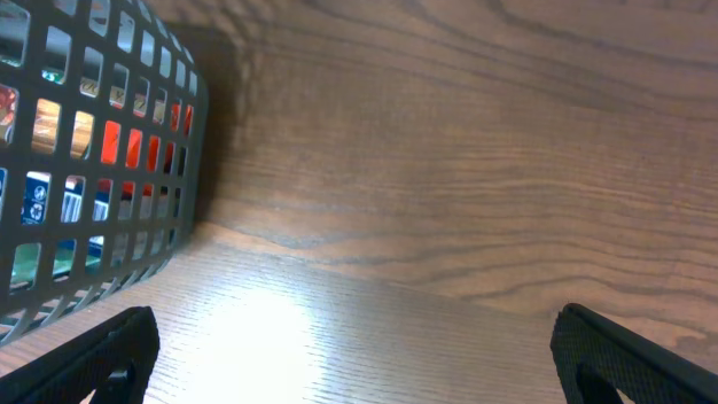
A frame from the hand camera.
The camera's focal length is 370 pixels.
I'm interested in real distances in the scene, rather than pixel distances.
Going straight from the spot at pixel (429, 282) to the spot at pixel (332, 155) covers fifteen centimetres.
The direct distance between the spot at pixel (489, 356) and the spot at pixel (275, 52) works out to thirty-five centimetres.
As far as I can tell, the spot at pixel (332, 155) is thirty-six centimetres from the camera.
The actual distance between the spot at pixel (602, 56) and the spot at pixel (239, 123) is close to thirty-four centimetres.
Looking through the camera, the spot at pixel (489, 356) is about thirty-three centimetres away.
